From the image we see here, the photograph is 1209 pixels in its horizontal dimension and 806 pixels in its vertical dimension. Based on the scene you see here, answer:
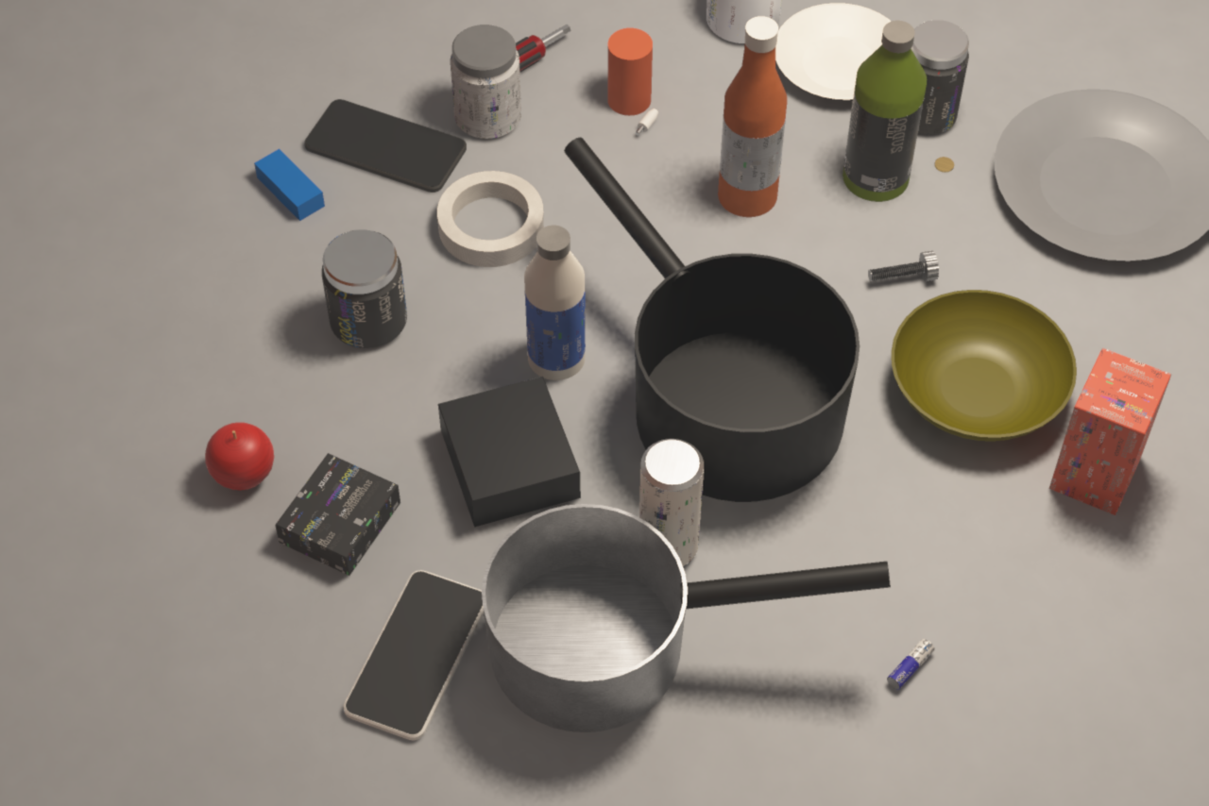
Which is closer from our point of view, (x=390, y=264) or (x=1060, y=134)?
(x=390, y=264)

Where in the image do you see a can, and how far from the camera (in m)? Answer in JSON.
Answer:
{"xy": [672, 494], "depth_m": 1.772}

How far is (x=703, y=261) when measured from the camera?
6.341ft

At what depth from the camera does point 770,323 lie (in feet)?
6.581

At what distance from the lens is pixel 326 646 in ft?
6.003

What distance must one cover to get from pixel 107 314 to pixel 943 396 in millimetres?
802

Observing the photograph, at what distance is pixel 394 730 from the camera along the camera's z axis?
177.5 cm

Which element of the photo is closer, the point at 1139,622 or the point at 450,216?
the point at 1139,622

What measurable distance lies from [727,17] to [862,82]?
0.836ft

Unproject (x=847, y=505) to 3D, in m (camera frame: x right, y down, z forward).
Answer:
(0.220, 0.093, 1.916)

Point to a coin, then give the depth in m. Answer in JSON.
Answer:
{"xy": [944, 164], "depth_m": 2.154}

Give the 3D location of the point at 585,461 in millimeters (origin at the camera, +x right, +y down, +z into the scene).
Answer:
(-18, 53, 1943)

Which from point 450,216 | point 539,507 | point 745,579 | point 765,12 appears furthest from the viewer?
point 765,12

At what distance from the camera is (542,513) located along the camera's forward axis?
5.895ft

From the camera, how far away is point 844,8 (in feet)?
7.414

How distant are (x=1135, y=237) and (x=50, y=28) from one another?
115.6 cm

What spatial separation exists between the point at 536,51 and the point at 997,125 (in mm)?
486

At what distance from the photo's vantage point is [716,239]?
209.9 centimetres

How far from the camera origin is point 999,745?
1776 millimetres
